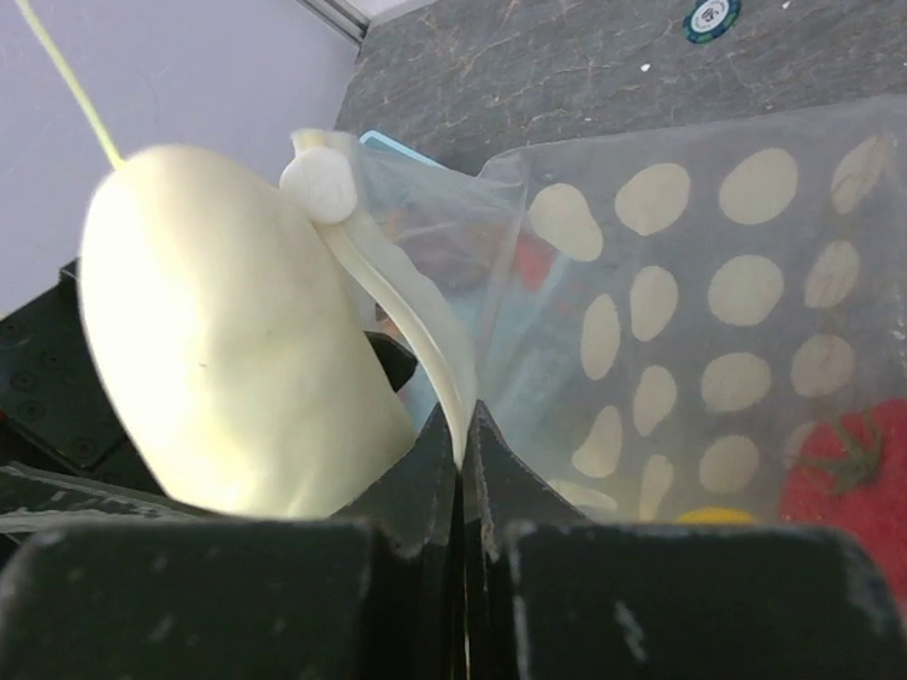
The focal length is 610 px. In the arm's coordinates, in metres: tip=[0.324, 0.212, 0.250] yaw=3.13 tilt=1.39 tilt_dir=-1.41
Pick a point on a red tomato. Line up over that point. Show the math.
Red tomato: pixel (902, 478)
Going straight down, the gripper lands at: (460, 410)
Error right in the picture ≈ 0.055 m
Error up in the picture ≈ 0.015 m, after correcting for the viewing angle (in raw pixels, the point is below the landing spot)
Picture right, in the arm's axes = (cos(yaw), sin(yaw)) = (cos(3.13), sin(3.13)) = (-1.000, 0.012)
Picture up, in the arm's axes = (-sin(yaw), cos(yaw)) = (-0.012, -1.000)
Move = error right · picture right + error up · picture up = 0.055 · (-1.000, 0.012) + 0.015 · (-0.012, -1.000) = (-0.055, -0.014) m
Target = tip + move = (0.324, 0.212) + (-0.055, -0.014) = (0.269, 0.198) m
Distance to move = √((-0.055)² + (-0.014)²) = 0.057 m
Already lined up (within 0.02 m)? 0.057 ≥ 0.02, so no
